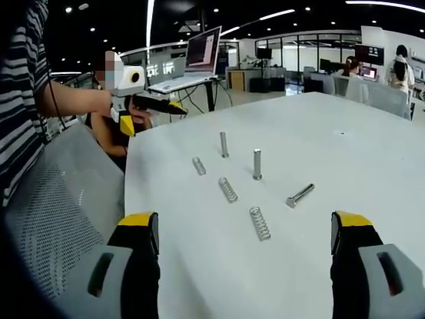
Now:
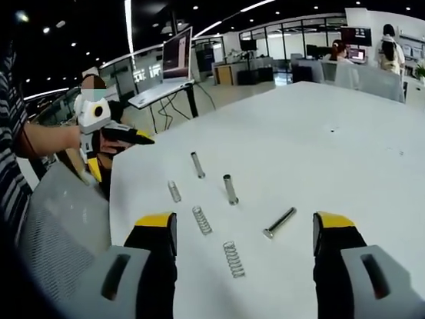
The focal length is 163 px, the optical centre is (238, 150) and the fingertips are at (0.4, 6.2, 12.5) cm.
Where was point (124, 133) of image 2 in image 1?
[156, 102]
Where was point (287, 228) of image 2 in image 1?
[306, 200]
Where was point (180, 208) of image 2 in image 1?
[204, 180]
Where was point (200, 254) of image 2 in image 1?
[227, 218]
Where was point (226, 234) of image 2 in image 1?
[251, 202]
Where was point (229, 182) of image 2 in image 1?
[258, 157]
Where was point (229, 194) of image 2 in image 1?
[255, 170]
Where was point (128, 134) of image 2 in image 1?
[160, 104]
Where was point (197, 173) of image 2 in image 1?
[222, 152]
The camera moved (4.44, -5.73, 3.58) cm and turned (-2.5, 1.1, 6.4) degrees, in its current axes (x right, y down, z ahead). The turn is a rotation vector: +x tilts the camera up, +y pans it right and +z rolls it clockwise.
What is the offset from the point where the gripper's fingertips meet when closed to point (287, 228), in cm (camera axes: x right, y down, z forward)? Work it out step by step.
Match in image 1: (306, 200)
Lens distortion: too large to triangulate
Estimated depth ~ 21.9 cm
Right of the camera ~ 7.4 cm
Down from the camera ~ 11.7 cm
From the fingertips = (right, down, depth) - fingertips = (7.4, 11.7, 21.9) - (0.4, 6.2, 12.5) = (7.0, 5.5, 9.4) cm
Is that point where the fingertips would close? no
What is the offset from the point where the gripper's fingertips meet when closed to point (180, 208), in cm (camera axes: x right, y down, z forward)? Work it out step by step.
Match in image 1: (204, 180)
Lens distortion: too large to triangulate
Estimated depth ~ 28.3 cm
Right of the camera ~ -11.1 cm
Down from the camera ~ 11.1 cm
From the fingertips = (right, down, depth) - fingertips = (-11.1, 11.1, 28.3) - (0.4, 6.2, 12.5) = (-11.5, 4.9, 15.8) cm
Is that point where the fingertips would close? no
